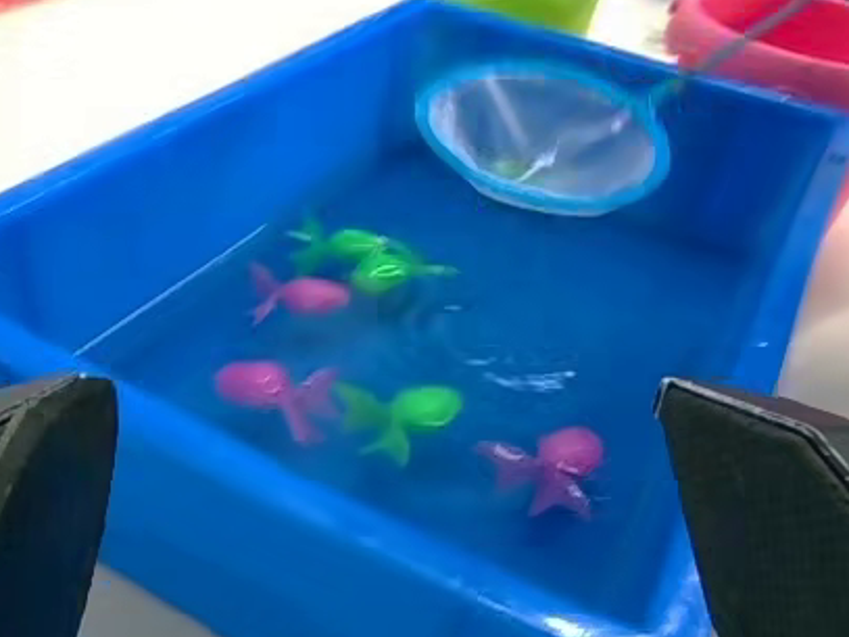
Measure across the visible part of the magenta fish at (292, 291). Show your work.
Real span: about 3.2 cm
Endpoints: (258, 293), (350, 289)
Span in pixels = sqrt((350 - 258)^2 + (293 - 289)^2) = 92 px
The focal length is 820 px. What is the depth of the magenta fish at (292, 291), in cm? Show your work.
Depth = focal length * real span / span in pixels = 820 * 3.2 / 92 = 28.5 cm
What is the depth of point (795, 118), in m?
0.280
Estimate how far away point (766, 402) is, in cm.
8.3
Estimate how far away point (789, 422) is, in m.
0.075
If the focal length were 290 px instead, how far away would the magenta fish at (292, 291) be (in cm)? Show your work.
Depth = focal length * real span / span in pixels = 290 * 3.2 / 92 = 10.1 cm
